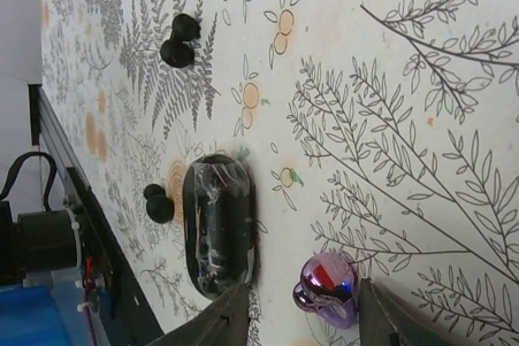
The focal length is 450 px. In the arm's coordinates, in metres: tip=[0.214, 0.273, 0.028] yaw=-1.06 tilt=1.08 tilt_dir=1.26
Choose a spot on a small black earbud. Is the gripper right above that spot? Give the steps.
Small black earbud: at (161, 207)
Spot straight below the gripper: (323, 288)
Error right in the picture ~ -0.160 m
Error up in the picture ~ 0.013 m
Picture right, in the arm's axes = (cos(yaw), sin(yaw)) = (cos(-1.06), sin(-1.06)) = (0.489, -0.872)
Picture up, in the arm's axes = (-sin(yaw), cos(yaw)) = (0.872, 0.489)
Move = error right * picture right + error up * picture up = -0.160 * (0.489, -0.872) + 0.013 * (0.872, 0.489) = (-0.067, 0.146) m
Target = tip + move = (0.214, 0.273) + (-0.067, 0.146) = (0.147, 0.419) m
Length of the move = sqrt((-0.067)**2 + 0.146**2) = 0.161 m
Lined up (within 0.02 m)? 0.161 >= 0.02, so no
